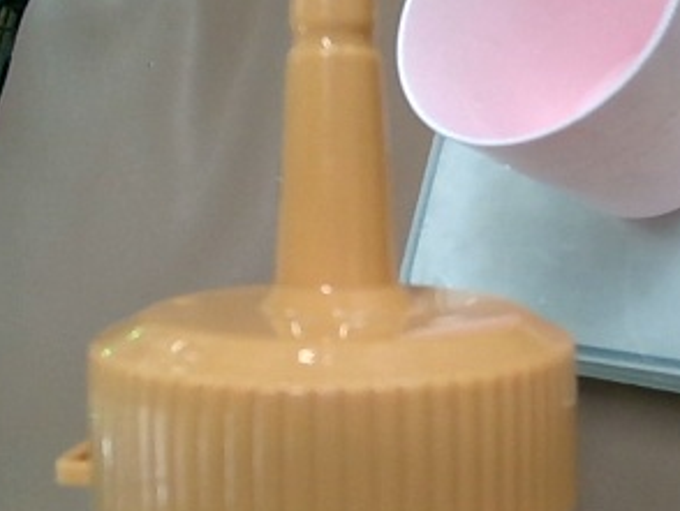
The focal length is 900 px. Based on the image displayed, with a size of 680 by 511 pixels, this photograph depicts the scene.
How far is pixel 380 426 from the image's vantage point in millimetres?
68

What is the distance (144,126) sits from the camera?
529 millimetres

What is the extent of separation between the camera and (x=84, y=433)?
0.487 metres

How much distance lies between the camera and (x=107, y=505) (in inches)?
3.10

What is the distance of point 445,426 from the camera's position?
6.9 centimetres

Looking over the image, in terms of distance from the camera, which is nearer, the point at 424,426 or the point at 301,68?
the point at 424,426

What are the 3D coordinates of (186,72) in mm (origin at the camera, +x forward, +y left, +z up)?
(518, 85, 102)

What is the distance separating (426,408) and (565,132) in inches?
5.49

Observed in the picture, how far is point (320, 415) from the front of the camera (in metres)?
0.068

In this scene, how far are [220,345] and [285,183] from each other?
2.1 centimetres

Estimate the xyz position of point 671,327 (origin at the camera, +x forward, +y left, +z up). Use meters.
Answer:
(0.252, -0.097, -0.021)

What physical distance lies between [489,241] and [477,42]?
7.8 cm

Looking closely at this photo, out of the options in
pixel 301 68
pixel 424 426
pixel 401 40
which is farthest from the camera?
pixel 401 40

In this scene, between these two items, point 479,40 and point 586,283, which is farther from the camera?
point 586,283

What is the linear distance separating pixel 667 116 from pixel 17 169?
497 millimetres

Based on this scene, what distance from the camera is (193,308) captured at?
0.294ft

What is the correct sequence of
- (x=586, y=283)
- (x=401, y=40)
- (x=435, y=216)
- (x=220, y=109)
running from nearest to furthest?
(x=401, y=40), (x=586, y=283), (x=435, y=216), (x=220, y=109)

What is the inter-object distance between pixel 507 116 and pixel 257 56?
0.819ft

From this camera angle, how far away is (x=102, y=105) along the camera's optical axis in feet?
1.855

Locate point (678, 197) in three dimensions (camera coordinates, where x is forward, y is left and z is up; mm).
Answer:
(247, -96, 16)

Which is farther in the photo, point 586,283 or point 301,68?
point 586,283

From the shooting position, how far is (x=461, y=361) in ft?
0.239

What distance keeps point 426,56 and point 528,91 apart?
0.155 ft
